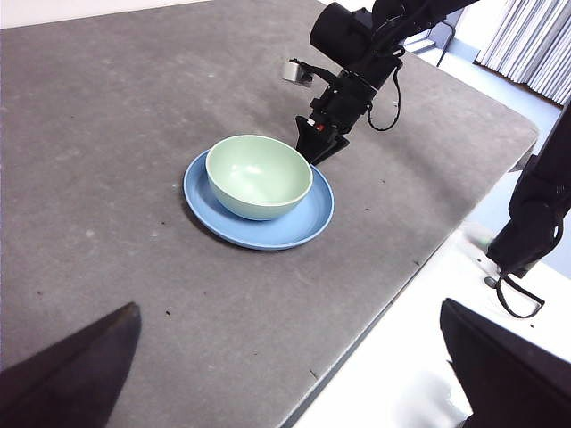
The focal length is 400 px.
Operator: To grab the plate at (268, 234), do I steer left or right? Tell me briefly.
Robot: The plate at (268, 234)? left.
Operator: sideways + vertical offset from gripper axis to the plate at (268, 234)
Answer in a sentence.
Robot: Shift 3.0 centimeters to the left and 13.0 centimeters down.
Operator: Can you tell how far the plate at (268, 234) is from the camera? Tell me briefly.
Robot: 50.9 centimeters.
